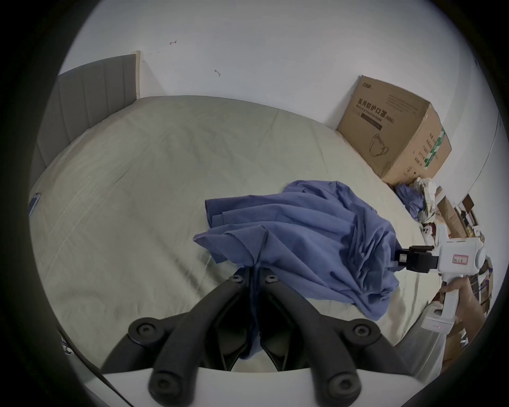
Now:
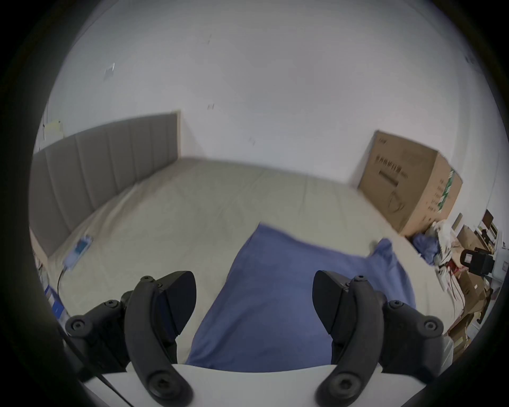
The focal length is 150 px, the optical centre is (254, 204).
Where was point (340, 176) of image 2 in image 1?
[317, 115]
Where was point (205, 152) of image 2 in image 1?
[165, 89]
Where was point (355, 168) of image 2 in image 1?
[334, 110]
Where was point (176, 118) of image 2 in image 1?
[135, 60]
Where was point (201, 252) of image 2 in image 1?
[133, 176]
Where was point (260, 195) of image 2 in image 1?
[219, 120]
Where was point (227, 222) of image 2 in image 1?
[172, 143]
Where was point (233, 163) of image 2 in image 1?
[195, 97]
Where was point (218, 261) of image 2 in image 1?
[150, 184]
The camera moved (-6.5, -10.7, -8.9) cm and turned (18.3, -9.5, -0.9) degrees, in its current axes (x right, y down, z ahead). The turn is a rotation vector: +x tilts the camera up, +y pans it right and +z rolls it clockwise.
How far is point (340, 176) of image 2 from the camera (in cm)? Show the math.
Same point in image 1: (317, 115)
Lens distortion: too large to triangulate
Estimated depth ≈ 106.3 cm
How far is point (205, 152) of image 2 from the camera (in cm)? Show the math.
Same point in image 1: (165, 89)
Lens distortion: too large to triangulate
Estimated depth ≈ 109.5 cm
